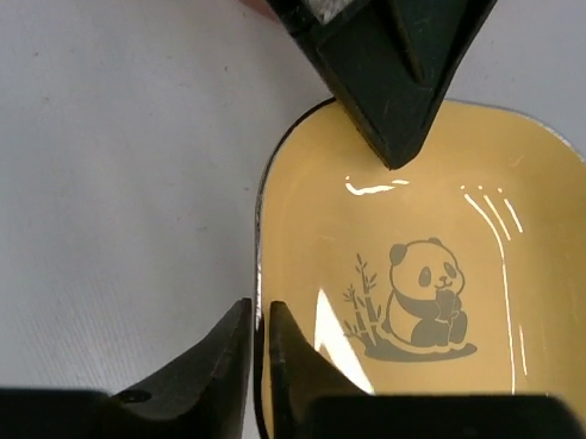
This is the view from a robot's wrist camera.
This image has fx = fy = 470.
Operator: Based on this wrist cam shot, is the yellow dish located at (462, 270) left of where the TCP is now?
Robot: nope
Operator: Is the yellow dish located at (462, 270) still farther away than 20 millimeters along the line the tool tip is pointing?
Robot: yep
